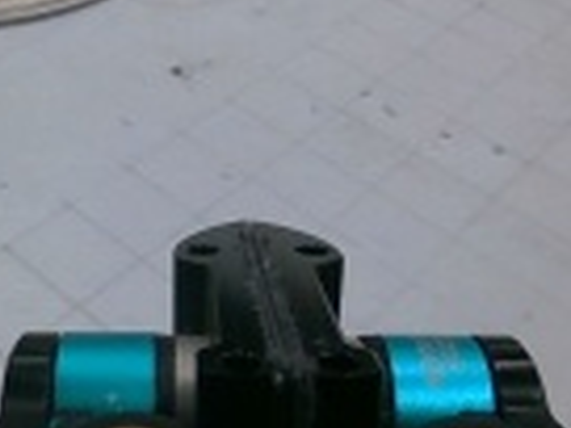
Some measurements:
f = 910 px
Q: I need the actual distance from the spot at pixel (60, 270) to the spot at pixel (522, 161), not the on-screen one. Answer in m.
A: 0.125 m or so.
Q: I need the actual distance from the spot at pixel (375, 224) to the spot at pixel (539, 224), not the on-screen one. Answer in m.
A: 0.041 m or so.
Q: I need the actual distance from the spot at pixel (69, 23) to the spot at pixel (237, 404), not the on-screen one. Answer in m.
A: 0.212 m or so.
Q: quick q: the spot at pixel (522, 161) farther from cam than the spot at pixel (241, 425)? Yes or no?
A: Yes.
